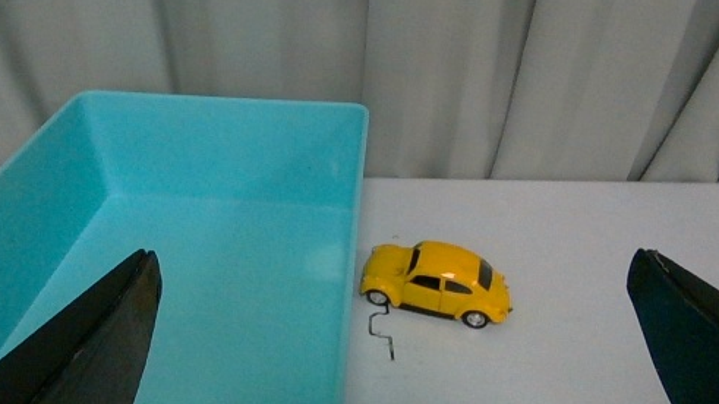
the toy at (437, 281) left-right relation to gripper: Right
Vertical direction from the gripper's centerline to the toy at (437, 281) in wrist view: Down
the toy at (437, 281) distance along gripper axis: 0.217 metres
